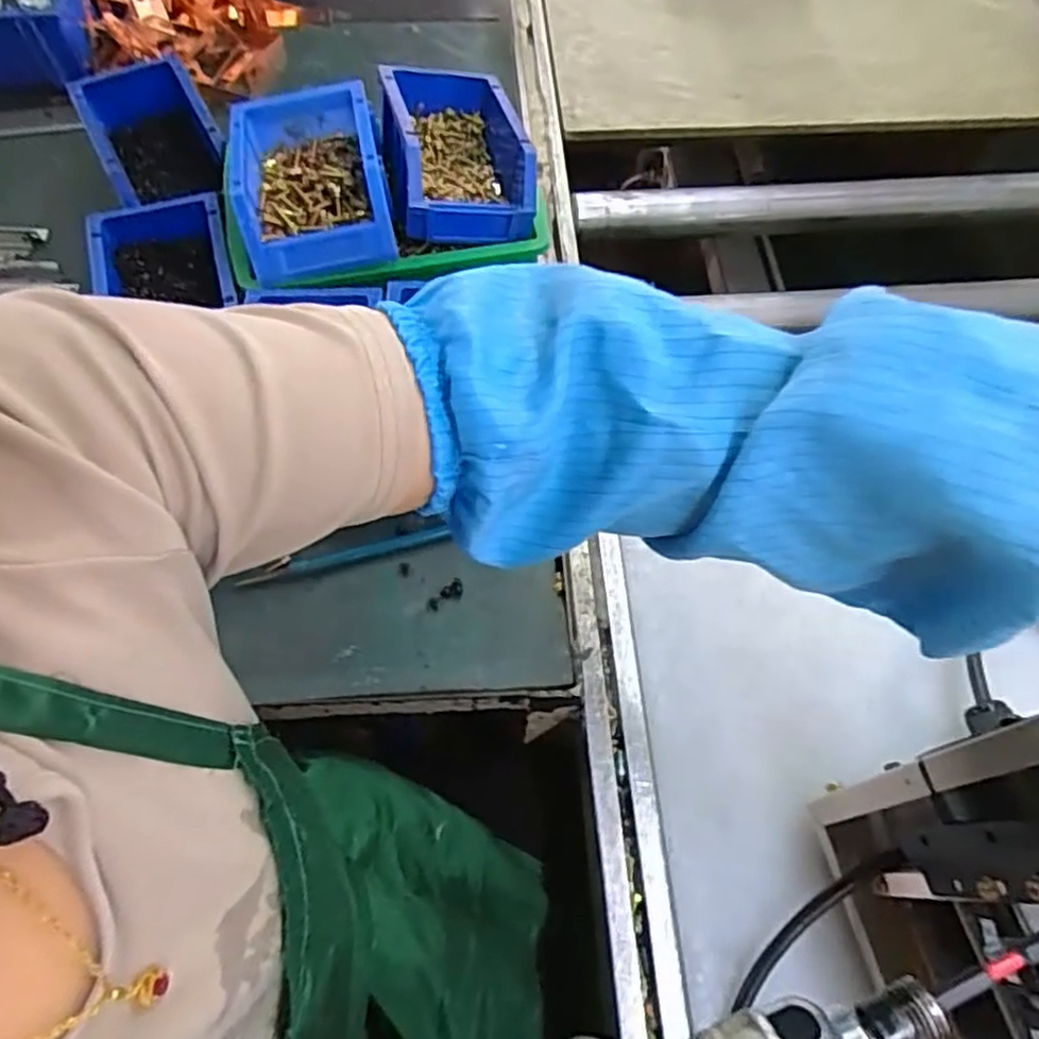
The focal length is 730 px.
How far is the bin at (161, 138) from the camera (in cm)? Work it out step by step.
Edge pixels: (121, 68), (182, 197)
Real size ≈ 13.0 cm
Apparent size = √((182 - 121)² + (197 - 68)²) = 143 px
Depth = focal length × real size / apparent size = 730 × 13.0 / 143 = 66.4 cm
